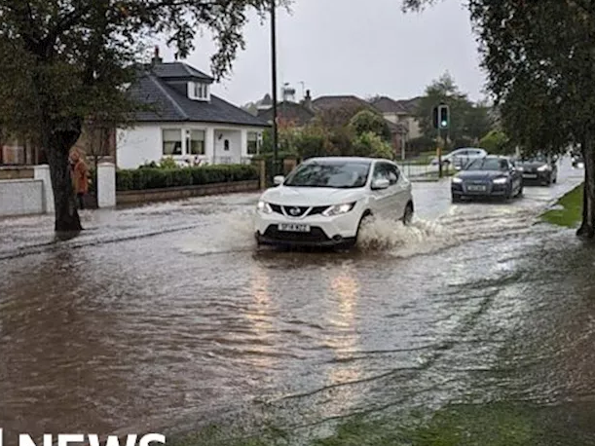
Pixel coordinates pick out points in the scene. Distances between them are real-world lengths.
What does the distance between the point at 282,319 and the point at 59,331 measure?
212 centimetres

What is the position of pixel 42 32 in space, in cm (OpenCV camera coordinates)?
(-464, -352, 1658)

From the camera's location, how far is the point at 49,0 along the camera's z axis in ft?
49.9

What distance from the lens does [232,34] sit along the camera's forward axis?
18277 millimetres

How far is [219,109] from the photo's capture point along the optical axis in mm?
52341

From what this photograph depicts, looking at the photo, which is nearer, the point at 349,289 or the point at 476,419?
the point at 476,419

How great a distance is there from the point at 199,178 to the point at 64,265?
20322 millimetres

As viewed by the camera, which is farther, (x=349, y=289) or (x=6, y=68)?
(x=6, y=68)

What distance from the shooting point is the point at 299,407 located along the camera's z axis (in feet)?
19.3

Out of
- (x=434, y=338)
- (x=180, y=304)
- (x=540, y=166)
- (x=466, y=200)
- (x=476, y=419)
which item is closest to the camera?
(x=476, y=419)

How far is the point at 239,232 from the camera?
16997mm

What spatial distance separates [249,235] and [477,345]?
910cm

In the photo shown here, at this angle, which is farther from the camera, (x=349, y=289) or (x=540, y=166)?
(x=540, y=166)

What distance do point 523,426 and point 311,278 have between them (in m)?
6.52

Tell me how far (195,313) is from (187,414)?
12.1 feet

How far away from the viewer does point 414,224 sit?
60.1 feet

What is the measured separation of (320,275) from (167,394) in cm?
574

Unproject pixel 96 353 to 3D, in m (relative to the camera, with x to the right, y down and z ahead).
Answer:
(-1.68, 1.10, 7.76)

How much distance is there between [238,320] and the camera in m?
8.99

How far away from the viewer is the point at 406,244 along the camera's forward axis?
1510 cm

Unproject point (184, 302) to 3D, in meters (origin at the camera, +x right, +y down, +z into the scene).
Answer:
(-1.26, 0.90, 10.21)

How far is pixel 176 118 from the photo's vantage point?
45.9 metres

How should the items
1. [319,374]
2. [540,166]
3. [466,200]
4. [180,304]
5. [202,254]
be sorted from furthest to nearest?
[540,166] > [466,200] > [202,254] > [180,304] > [319,374]
